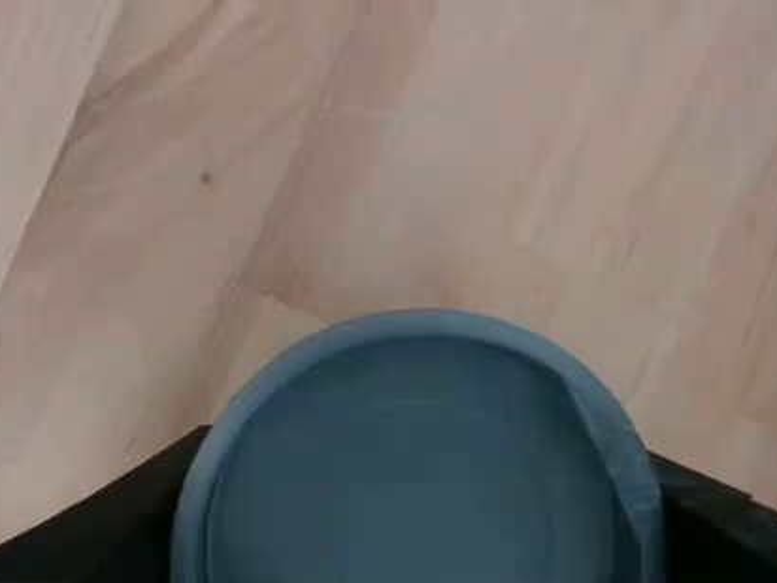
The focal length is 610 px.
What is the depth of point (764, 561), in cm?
6.2
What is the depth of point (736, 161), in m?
0.132
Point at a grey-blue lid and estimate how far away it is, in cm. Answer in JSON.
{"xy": [417, 529], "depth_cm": 7.9}
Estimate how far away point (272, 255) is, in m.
0.129
